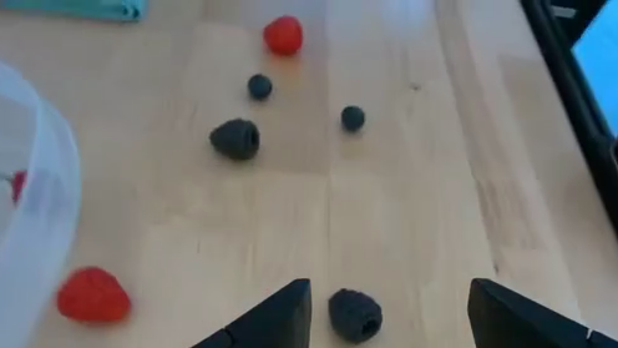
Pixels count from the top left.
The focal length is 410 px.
1. If the dark berry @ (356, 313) tows the small red strawberry @ (94, 301) behind it, which way is the pair heading in the image, right or left?
right
2. With a horizontal ruler's zero at the left edge of the photo, which has the smaller reading, the dark berry or the small red strawberry @ (94, 301)?
the small red strawberry
